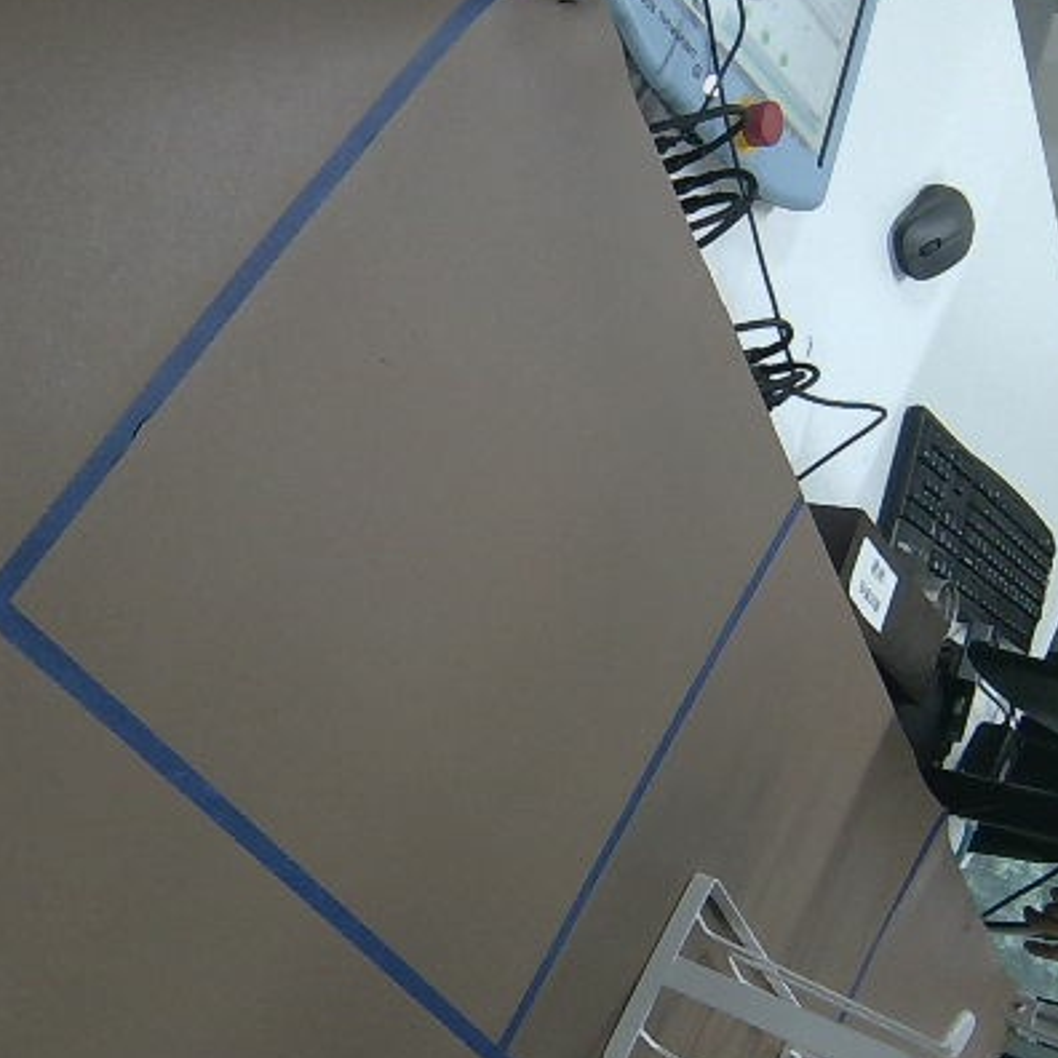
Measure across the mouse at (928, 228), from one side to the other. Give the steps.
True size ~ 6.4 cm
Edges: (908, 208), (958, 258)
Apparent size = sqrt((958 - 908)**2 + (258 - 208)**2) = 71 px
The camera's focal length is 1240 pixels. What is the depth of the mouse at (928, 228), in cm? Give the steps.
Depth = focal length * true size / apparent size = 1240 * 6.4 / 71 = 111.8 cm
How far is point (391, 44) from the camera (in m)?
0.50
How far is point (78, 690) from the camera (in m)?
0.44
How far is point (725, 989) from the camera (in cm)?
71.5
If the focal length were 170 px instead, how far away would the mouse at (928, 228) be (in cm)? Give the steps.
Depth = focal length * true size / apparent size = 170 * 6.4 / 71 = 15.3 cm
